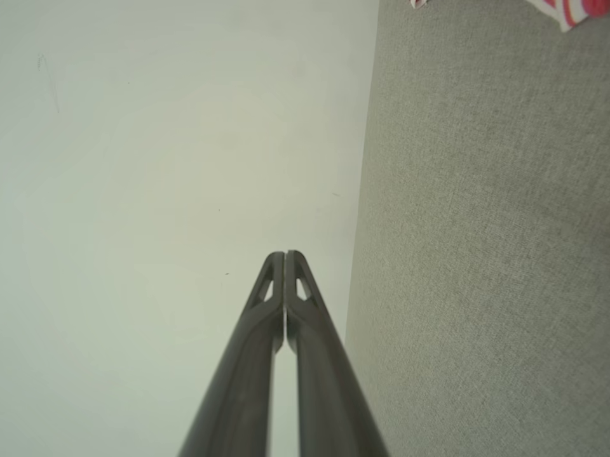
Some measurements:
**Question:** I need to know which of pixel column 548, row 228 and pixel column 401, row 314 is farther from the camera.
**Answer:** Pixel column 401, row 314.

**Question:** How far is pixel column 109, row 329 from me, looking through this camera?
**Answer:** 516mm.

**Question:** How far away does pixel column 591, row 404 sit from the point where this was shot?
**Answer:** 128mm.

**Question:** depth of pixel column 175, row 143
**Answer:** 450mm.

**Question:** Work out how far pixel column 109, row 329 is from pixel column 527, row 142.
**Answer:** 616mm.

